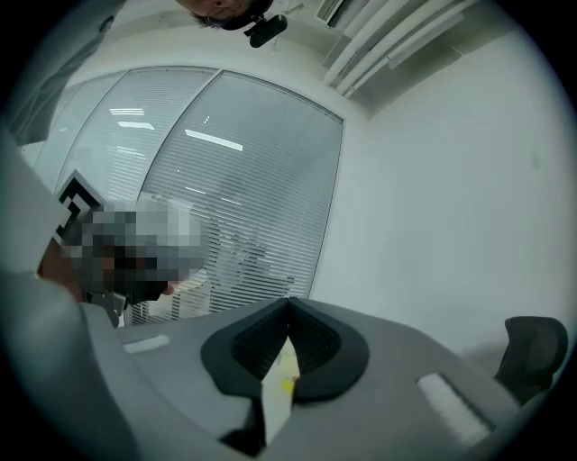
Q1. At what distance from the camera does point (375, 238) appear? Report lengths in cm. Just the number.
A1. 70.4

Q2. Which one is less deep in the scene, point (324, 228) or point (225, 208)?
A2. point (225, 208)

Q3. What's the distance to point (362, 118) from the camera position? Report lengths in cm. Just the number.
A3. 109.1

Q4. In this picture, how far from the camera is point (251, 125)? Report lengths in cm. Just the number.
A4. 71.5

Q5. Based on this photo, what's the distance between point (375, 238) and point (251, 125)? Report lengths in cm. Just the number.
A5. 101.4

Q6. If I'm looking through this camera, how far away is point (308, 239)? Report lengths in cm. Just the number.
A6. 86.5

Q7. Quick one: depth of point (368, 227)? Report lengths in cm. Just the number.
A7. 75.9

